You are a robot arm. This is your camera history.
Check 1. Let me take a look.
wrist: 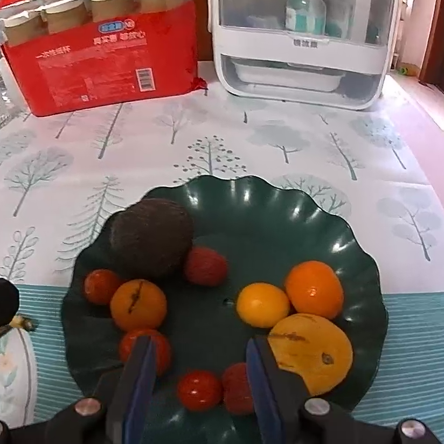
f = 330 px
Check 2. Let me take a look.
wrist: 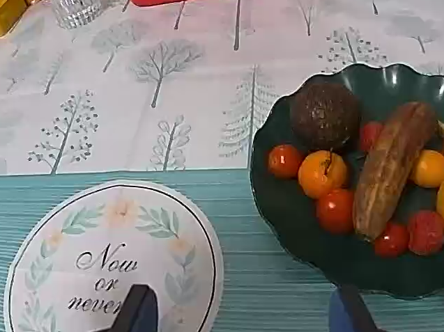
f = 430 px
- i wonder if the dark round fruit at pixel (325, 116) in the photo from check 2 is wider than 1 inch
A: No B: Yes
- B
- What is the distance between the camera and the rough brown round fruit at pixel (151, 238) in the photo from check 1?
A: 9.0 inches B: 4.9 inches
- A
